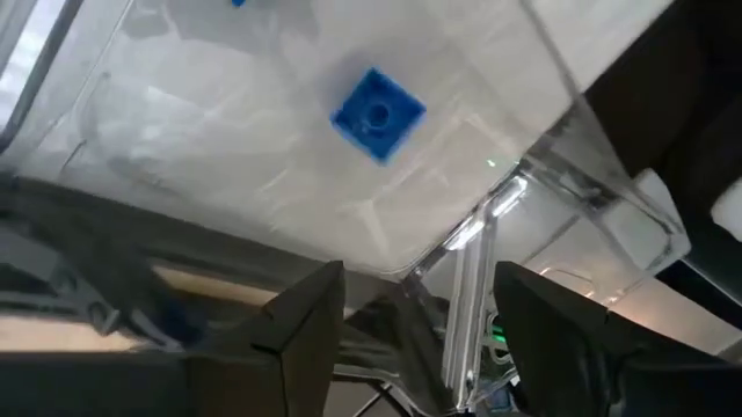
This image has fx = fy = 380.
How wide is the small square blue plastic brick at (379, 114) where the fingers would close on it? approx. 3.4 cm
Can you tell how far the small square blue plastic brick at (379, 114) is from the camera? approx. 18.8 cm
